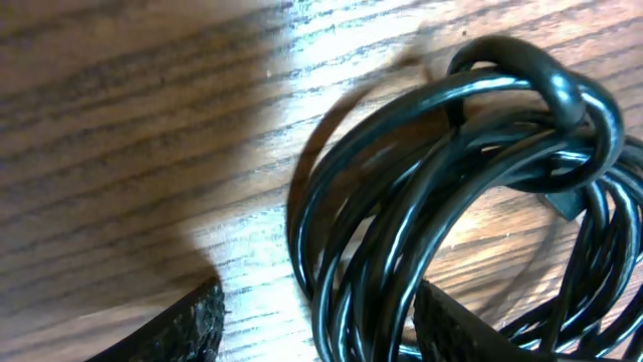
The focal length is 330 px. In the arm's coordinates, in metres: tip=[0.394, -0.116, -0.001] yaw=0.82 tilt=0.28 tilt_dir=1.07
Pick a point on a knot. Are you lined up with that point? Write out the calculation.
Knot: at (563, 101)
Going straight down, the gripper lands at: (319, 297)
Offset right in the image ≈ 0.045 m
Offset up in the image ≈ 0.059 m
Image right, in the arm's axes = (cos(yaw), sin(yaw)) = (cos(0.82), sin(0.82)) = (0.682, 0.731)
Image up, in the arm's axes = (-sin(yaw), cos(yaw)) = (-0.731, 0.682)
Move = offset right · image right + offset up · image up = 0.045 · (0.682, 0.731) + 0.059 · (-0.731, 0.682) = (-0.012, 0.073) m
Goal = tip + move = (0.394, -0.116) + (-0.012, 0.073) = (0.382, -0.043) m
Distance to move = √((-0.012)² + 0.073²) = 0.074 m
Lined up (within 0.02 m)? 0.074 ≥ 0.02, so no
